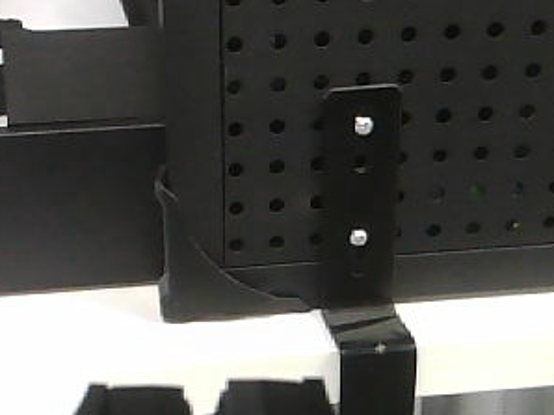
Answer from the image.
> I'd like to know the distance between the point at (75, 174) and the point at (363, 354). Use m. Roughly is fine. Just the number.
0.13
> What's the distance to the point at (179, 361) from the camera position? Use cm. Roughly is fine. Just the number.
35
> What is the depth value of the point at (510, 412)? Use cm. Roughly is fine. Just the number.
140
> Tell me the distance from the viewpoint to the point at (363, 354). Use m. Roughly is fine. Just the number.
0.35
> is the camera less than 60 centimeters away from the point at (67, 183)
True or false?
true
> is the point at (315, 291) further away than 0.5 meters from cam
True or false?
false
